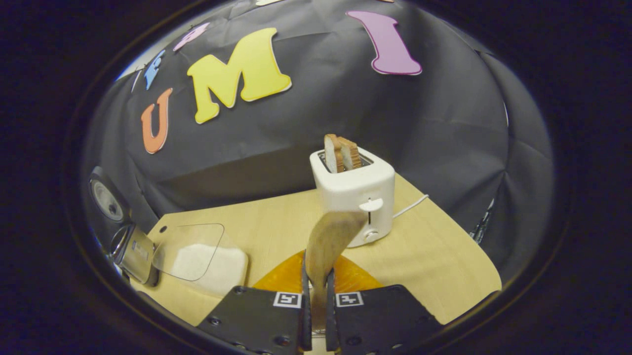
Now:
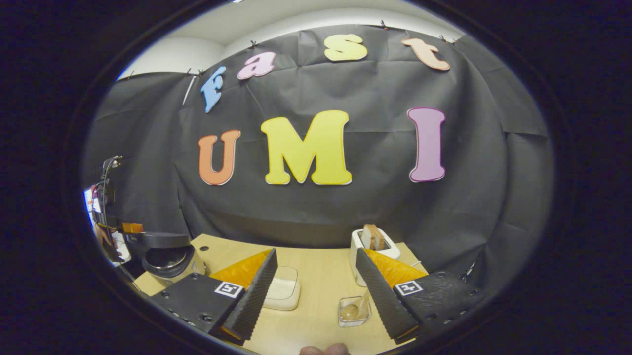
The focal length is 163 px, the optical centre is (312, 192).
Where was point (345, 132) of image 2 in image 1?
[274, 41]
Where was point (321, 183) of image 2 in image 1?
[254, 98]
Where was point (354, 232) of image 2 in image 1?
[313, 155]
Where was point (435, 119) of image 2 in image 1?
[384, 20]
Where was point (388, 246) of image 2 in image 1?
[367, 162]
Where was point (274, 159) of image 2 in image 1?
[201, 94]
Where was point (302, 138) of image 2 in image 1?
[226, 62]
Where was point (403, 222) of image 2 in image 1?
[384, 135]
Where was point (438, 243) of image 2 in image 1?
[441, 167]
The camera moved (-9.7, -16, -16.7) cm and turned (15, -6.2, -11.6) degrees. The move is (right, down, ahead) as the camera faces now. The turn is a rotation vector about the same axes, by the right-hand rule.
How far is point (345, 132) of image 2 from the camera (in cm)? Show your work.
Match in image 1: (274, 41)
Lens distortion: too large to triangulate
Depth: about 52.2 cm
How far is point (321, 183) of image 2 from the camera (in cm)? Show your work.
Match in image 1: (254, 98)
Lens distortion: too large to triangulate
Depth: about 58.5 cm
